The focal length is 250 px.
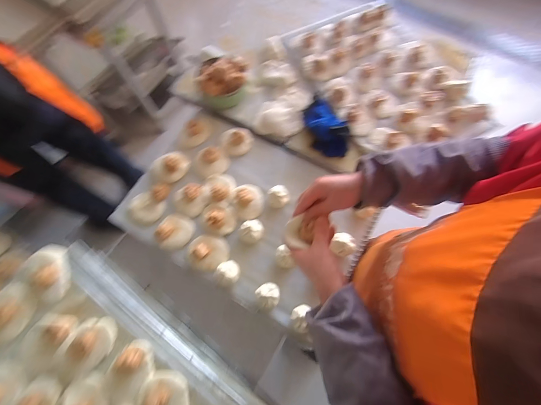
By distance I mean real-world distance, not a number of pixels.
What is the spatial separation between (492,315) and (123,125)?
1.845 m

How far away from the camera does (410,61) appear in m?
0.784

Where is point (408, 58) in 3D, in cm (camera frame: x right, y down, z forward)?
(43.5, -45.3, 77.7)

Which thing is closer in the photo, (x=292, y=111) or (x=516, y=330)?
(x=516, y=330)

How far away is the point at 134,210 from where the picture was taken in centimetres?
64.5

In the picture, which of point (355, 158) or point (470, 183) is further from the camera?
point (355, 158)

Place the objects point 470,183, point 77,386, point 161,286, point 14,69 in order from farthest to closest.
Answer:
1. point 14,69
2. point 161,286
3. point 77,386
4. point 470,183

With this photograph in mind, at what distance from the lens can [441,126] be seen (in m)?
0.662

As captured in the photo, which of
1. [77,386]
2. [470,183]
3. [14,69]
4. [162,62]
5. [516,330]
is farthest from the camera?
[162,62]

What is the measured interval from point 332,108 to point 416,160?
0.402 meters

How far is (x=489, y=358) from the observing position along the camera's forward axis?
17.8 centimetres

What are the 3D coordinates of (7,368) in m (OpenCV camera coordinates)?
(-0.493, 0.311, 0.464)

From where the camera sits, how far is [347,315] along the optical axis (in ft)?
1.106

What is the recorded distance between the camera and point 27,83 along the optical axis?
29.07 inches

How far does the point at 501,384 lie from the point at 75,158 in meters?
1.397

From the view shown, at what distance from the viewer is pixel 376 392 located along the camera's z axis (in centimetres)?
29.7

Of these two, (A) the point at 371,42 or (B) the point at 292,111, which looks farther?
(A) the point at 371,42

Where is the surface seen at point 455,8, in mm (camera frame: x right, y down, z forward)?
(1494, -1570, 1997)

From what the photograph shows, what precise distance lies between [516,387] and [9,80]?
112.3 centimetres

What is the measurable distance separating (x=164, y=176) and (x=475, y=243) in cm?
64.9

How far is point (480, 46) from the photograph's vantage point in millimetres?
2028

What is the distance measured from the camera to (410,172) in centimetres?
36.9

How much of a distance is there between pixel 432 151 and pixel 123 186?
4.618ft
